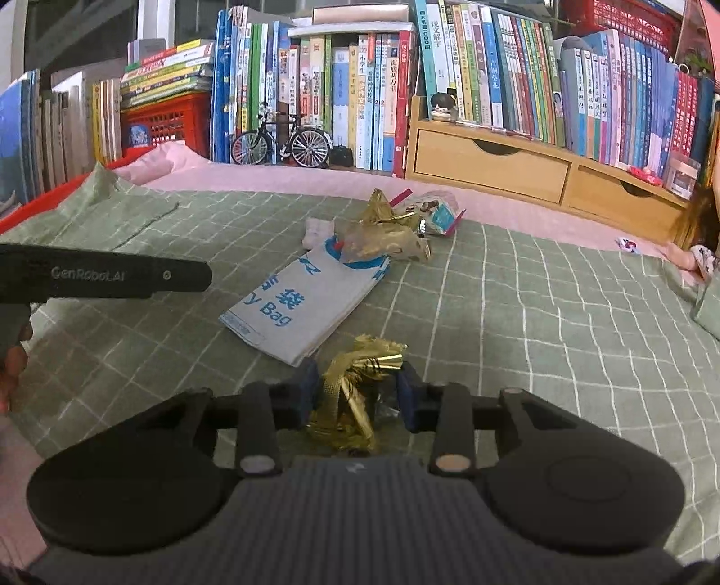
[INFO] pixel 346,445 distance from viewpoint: 12.4 cm
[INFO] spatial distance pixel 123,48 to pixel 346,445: 103.3 cm
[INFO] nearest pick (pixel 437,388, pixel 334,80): pixel 437,388
